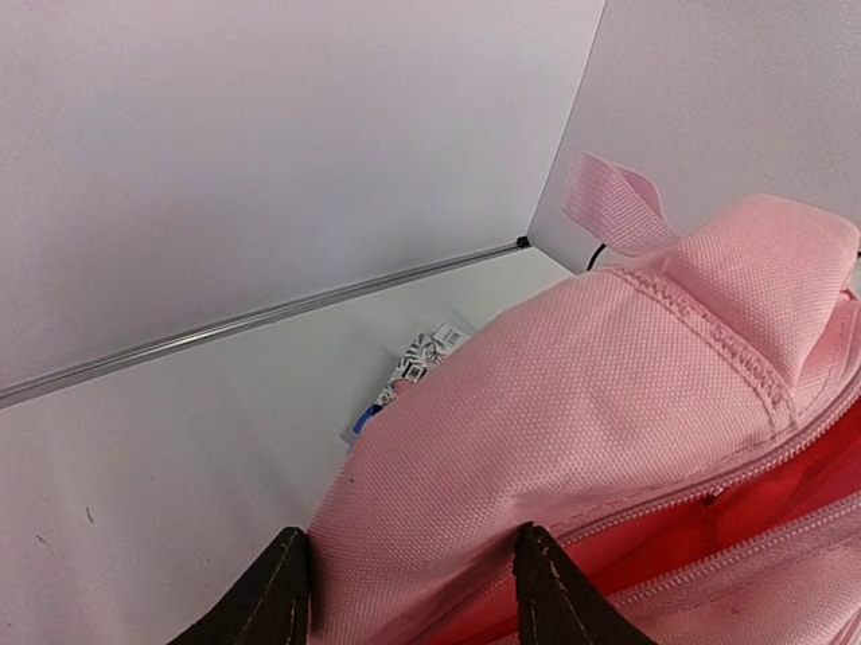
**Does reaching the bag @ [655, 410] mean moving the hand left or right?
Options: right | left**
right

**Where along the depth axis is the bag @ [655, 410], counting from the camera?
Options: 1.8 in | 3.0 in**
3.0 in

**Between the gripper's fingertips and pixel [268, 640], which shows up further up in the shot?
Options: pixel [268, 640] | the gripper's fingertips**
the gripper's fingertips

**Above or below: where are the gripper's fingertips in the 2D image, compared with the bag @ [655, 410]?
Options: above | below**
below

